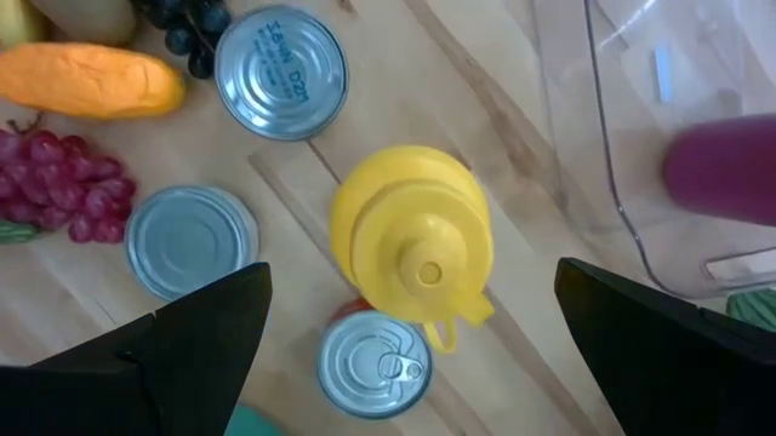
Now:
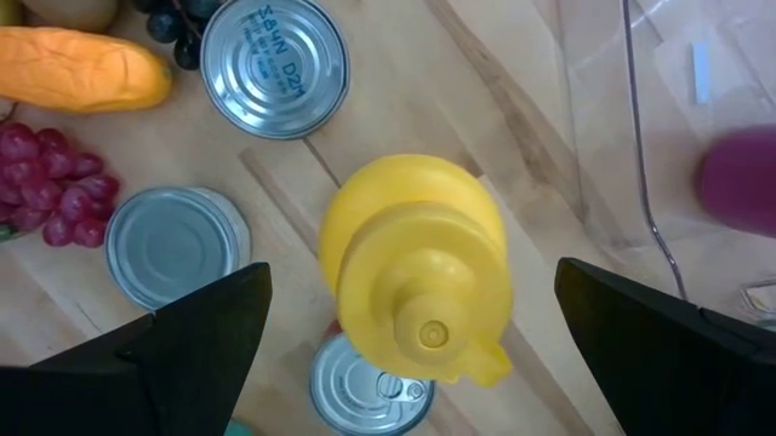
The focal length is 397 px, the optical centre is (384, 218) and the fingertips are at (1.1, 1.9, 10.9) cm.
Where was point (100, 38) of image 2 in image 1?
[123, 52]
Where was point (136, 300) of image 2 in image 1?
[155, 293]
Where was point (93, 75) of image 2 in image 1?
[118, 85]
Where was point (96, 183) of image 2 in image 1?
[116, 184]
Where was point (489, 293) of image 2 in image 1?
[473, 249]
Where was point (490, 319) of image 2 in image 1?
[475, 269]
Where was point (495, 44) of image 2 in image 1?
[478, 51]
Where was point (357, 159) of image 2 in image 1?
[355, 157]
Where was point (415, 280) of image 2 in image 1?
[414, 237]
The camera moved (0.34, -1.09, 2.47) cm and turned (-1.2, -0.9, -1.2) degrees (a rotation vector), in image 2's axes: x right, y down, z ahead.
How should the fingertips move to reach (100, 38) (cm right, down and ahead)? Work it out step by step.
Match in image 1: (123, 52)
Lens distortion: small
Without the rotation = (123, 52) rotated by (1.2, 0.9, 1.2) degrees = (133, 38)
Disparity in x = 133 - 100 = 33 px
Pixels from centre = 133 - 384 = -251 px
Depth = (focal length * move right - pixels from centre * move ahead) / disparity = (397 * 0.34 - (-251) * 2.47) / 33 = (134.98 - (-619.97)) / 33 = 754.95 / 33 = 22.9 cm
Right of the camera ≈ -16.7 cm
Down from the camera ≈ -10.6 cm
From the fingertips = (right, down, depth) - fingertips = (-16.7, -10.6, 22.9) - (1.1, 1.9, 10.9) = (-17.8, -12.5, 12.0) cm
Would the fingertips close on that exact spot? no
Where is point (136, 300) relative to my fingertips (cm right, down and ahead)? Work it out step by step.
Match in image 1: (155, 293)
Lens distortion: small
Without the rotation = (155, 293) rotated by (1.2, 0.9, 1.2) degrees = (163, 279)
Disparity in x = 163 - 136 = 27 px
Pixels from centre = 163 - 384 = -221 px
Depth = (focal length * move right - pixels from centre * move ahead) / disparity = (397 * 0.34 - (-221) * 2.47) / 27 = (134.98 - (-545.87)) / 27 = 680.85 / 27 = 25.2 cm
Right of the camera ≈ -16.0 cm
Down from the camera ≈ 5.3 cm
From the fingertips = (right, down, depth) - fingertips = (-16.0, 5.3, 25.2) - (1.1, 1.9, 10.9) = (-17.1, 3.4, 14.3) cm
Would the fingertips close on that exact spot? no
